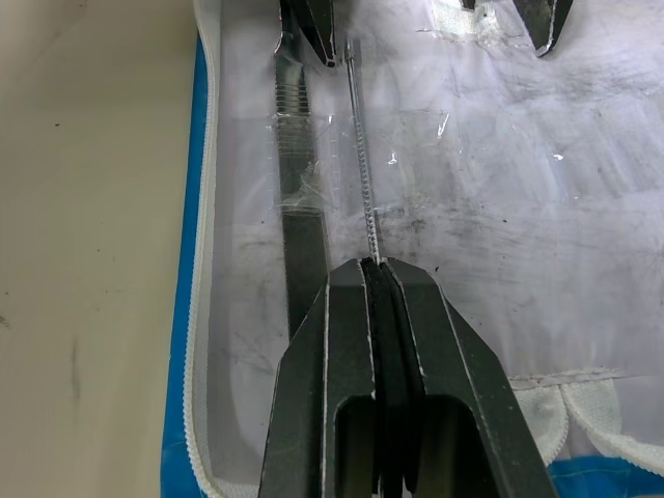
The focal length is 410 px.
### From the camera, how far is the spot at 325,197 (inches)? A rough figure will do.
4 in.

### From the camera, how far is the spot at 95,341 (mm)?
94 mm, roughly.

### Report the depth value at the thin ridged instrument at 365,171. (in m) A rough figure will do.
Depth: 0.11 m.

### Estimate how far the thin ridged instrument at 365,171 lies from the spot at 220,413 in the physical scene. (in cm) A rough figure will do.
Approximately 7 cm.

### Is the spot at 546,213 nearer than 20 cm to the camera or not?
Yes.

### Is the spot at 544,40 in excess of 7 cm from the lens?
Yes.

